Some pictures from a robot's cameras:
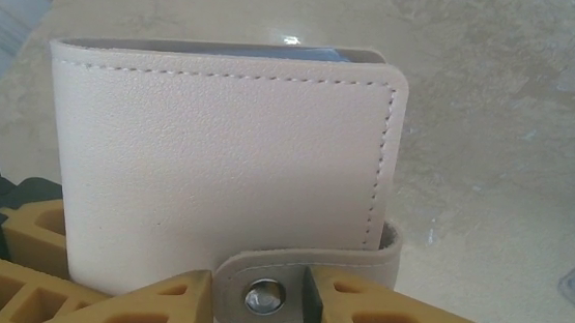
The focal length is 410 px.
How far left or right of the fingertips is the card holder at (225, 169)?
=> 8 mm left
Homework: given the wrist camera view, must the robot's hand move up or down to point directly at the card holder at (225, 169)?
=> Up
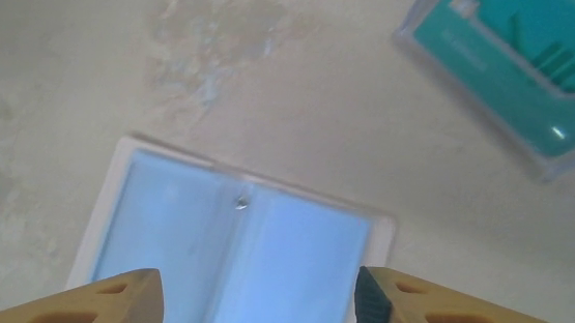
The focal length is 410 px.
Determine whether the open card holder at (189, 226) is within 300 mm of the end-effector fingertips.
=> Yes
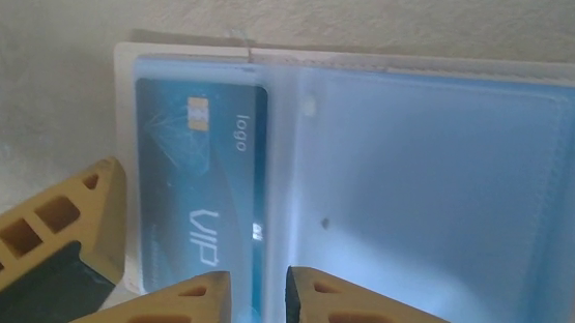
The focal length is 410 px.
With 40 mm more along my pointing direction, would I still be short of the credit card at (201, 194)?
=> Yes
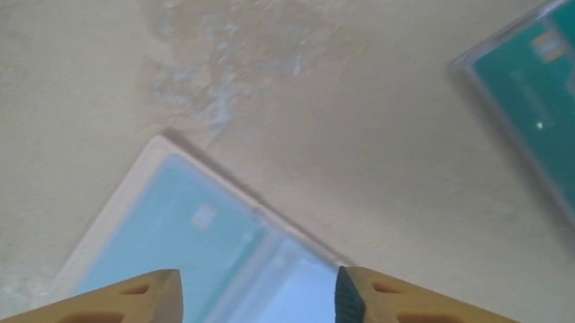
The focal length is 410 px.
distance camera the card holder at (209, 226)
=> 190 mm
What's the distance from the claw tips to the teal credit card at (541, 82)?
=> 144 mm
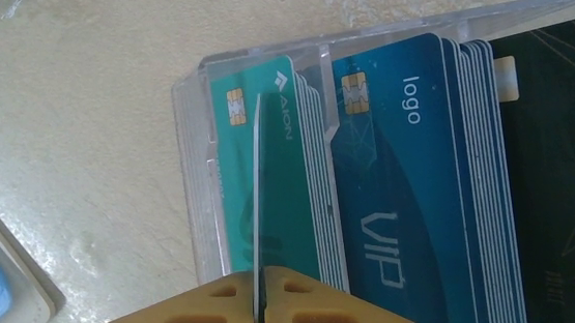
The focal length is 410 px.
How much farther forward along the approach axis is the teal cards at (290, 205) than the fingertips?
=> 23 mm
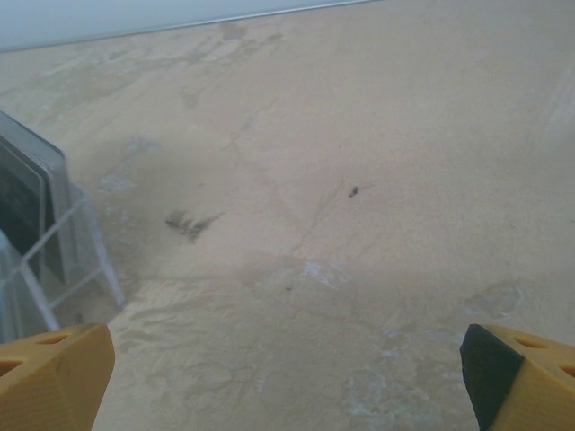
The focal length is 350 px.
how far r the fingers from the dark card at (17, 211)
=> 134 mm
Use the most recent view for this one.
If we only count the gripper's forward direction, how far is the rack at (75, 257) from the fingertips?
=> 59 mm
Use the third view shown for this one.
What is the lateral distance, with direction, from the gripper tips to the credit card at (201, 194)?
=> 21 mm left
